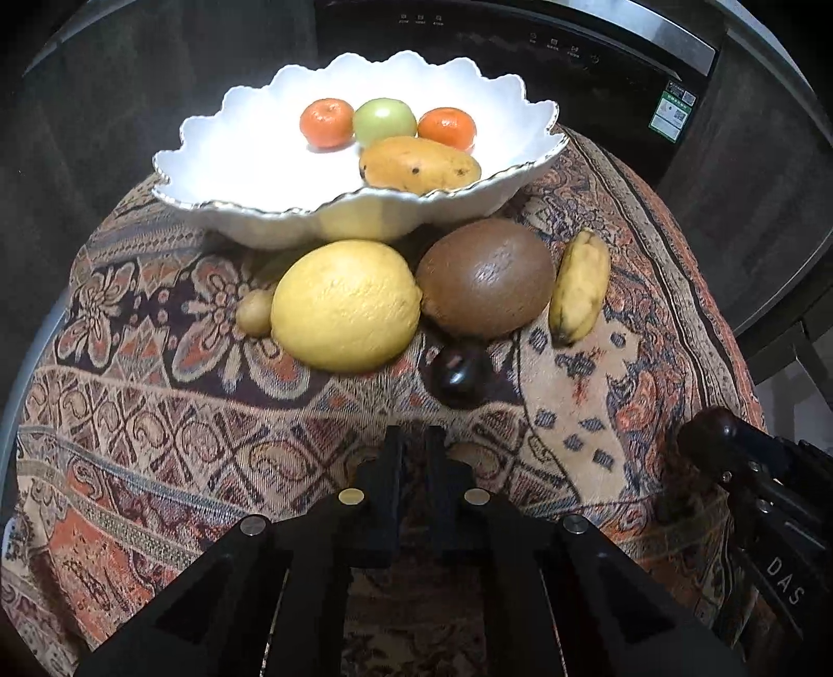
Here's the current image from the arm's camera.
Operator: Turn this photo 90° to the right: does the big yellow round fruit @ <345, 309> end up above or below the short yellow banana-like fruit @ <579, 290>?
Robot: above
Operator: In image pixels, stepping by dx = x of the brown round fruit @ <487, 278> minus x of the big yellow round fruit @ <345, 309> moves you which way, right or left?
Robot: right
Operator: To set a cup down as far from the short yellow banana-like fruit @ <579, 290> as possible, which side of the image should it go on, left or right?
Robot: left
